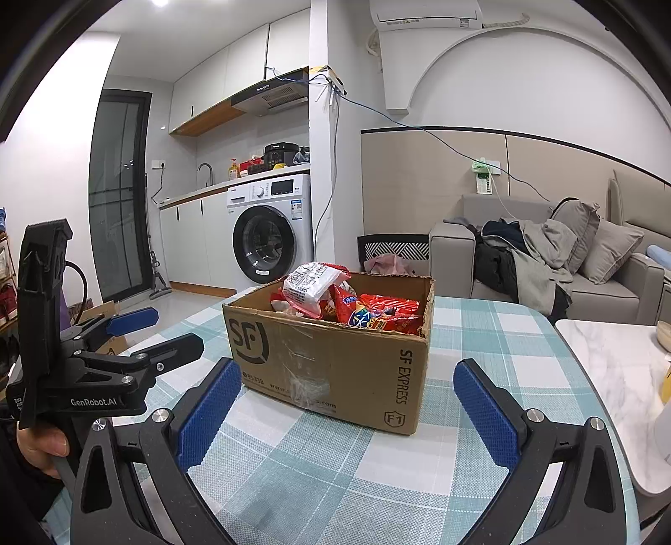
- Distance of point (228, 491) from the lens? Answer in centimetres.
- Point (228, 491) sits 15.8 centimetres from the camera.
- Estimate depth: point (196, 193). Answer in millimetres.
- The z-distance from the camera to point (196, 193) is 2120 millimetres.
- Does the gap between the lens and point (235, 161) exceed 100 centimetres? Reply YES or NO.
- YES
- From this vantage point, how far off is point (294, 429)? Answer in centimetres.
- In camera coordinates, point (294, 429) has a depth of 24.3 centimetres.
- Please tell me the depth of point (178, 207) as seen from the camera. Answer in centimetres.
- Point (178, 207) appears at a camera distance of 230.9 centimetres.
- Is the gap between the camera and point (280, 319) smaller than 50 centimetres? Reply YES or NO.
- YES
